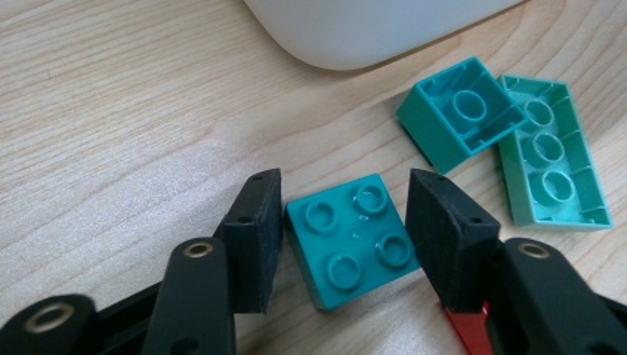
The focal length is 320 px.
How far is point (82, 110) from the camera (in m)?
0.113
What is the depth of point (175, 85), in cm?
12.3
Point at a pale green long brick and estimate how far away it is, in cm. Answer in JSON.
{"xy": [553, 151], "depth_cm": 12.8}
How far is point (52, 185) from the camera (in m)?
0.103
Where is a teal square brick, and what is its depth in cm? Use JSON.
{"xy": [351, 238], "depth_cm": 10.4}
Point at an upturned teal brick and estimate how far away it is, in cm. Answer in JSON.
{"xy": [460, 111], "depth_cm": 12.1}
